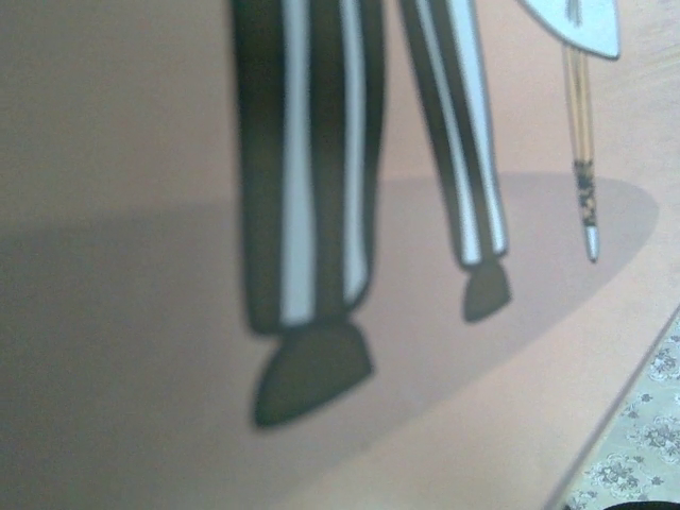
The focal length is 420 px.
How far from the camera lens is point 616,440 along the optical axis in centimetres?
57.4

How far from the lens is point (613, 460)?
1.874 feet

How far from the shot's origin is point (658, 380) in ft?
1.875
